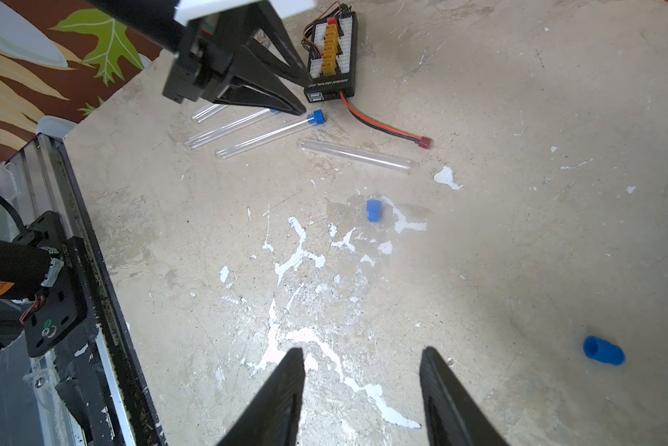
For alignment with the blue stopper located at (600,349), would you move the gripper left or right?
right
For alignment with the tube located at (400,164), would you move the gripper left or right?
right
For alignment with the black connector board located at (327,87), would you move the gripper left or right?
left
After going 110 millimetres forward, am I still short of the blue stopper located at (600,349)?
nope
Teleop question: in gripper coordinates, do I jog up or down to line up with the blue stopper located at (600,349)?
down
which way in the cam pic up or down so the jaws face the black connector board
up
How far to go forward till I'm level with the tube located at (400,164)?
approximately 229 millimetres
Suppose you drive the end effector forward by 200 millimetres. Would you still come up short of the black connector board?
yep
